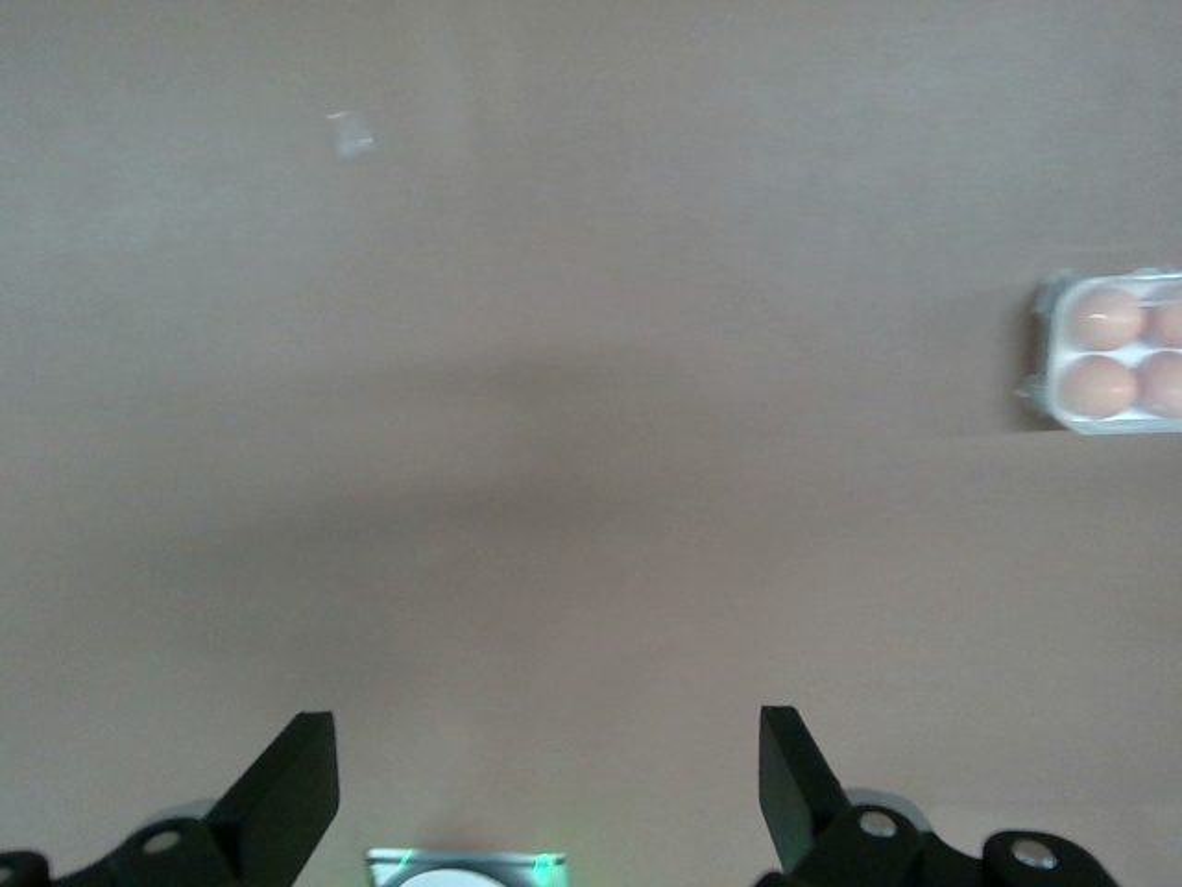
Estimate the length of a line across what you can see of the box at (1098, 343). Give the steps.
Physical size ≈ 10.8 cm
Opposite edges: (1098, 276), (1098, 435)
Size in the image = 435 - 276 = 159 px
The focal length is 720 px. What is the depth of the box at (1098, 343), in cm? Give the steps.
Distance from the camera = focal length · physical size / size in the image = 720 · 10.8 / 159 = 48.9 cm
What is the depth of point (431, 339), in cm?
54.1
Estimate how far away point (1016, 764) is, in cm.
59.7
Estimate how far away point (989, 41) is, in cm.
45.1
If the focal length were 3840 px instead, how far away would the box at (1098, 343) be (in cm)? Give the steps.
Distance from the camera = focal length · physical size / size in the image = 3840 · 10.8 / 159 = 260.8 cm
